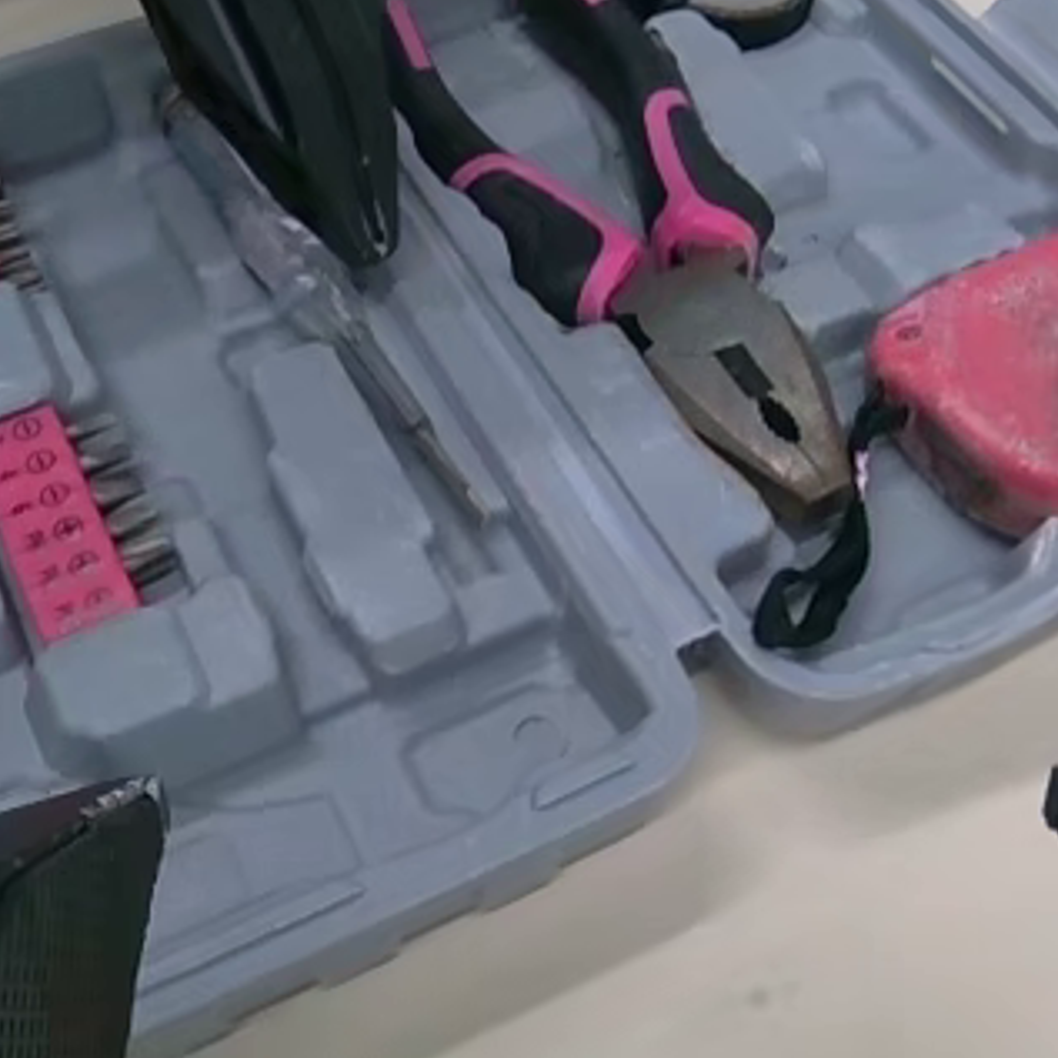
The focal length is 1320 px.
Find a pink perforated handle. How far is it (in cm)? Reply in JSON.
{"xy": [65, 562], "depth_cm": 20.7}
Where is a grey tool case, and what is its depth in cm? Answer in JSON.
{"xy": [398, 705], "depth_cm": 20.5}
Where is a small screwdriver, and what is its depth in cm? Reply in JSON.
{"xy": [302, 278], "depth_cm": 24.0}
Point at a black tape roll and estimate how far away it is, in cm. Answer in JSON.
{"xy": [769, 18], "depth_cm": 27.6}
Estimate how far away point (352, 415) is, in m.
0.22
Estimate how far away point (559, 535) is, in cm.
20.7
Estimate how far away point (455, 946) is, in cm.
19.2
